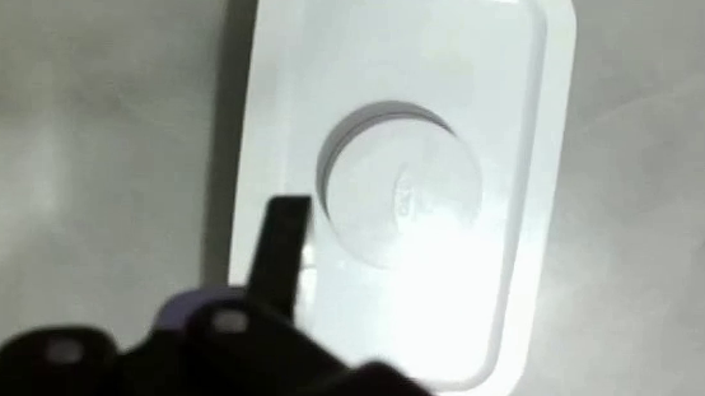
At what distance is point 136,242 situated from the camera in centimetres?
34.2

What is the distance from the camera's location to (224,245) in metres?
0.34

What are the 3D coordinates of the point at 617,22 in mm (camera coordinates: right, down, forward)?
(98, -65, 337)

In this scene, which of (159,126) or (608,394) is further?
(608,394)

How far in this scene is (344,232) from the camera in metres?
0.35

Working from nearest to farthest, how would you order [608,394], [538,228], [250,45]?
[250,45]
[538,228]
[608,394]

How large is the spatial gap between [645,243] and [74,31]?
226 millimetres

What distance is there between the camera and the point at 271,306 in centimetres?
12.3

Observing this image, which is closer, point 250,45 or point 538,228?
point 250,45

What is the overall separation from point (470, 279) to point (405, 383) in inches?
10.35

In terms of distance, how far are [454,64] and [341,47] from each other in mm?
42

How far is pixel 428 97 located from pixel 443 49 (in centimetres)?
1.8

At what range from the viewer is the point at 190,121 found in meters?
0.33

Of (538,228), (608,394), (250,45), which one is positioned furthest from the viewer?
(608,394)

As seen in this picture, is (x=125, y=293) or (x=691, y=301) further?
(x=691, y=301)

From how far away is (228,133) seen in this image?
33.5 centimetres

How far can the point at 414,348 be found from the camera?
14.23 inches

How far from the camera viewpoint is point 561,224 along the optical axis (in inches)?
13.99

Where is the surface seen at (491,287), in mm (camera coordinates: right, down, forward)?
(53, 34, 358)

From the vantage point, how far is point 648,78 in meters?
0.34

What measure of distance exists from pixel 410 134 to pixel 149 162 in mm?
94

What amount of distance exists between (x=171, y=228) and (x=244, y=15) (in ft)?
0.27

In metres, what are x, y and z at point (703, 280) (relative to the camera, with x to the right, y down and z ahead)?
(0.139, 0.033, 0.367)
